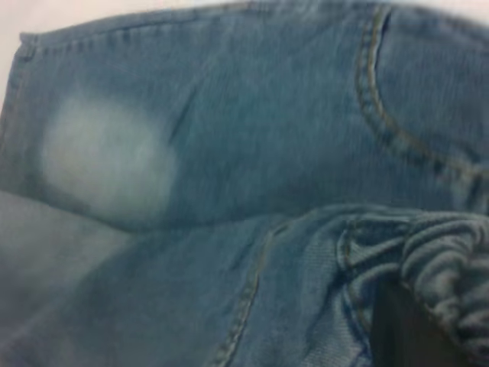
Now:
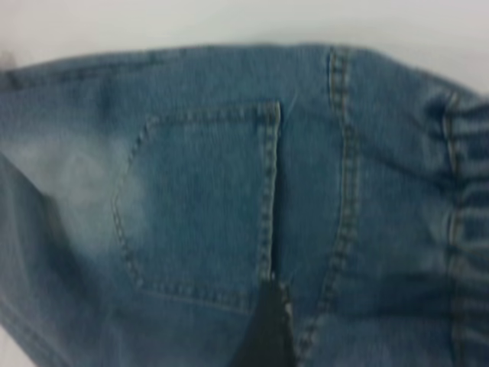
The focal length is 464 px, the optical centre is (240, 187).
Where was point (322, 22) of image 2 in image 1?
out of view
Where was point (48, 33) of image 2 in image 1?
out of view
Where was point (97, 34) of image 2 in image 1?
out of view
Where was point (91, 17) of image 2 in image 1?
out of view
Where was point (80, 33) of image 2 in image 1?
out of view
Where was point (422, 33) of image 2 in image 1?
out of view
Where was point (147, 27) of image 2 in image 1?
out of view
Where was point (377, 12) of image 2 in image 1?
out of view
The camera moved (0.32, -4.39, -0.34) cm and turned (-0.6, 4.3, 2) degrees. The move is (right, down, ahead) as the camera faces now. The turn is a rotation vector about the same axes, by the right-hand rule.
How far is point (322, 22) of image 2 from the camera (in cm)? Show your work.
In image 1: out of view, so can't triangulate
Estimated depth ~ 25.4 cm
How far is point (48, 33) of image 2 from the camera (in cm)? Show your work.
In image 1: out of view, so can't triangulate
Estimated depth ~ 37.9 cm
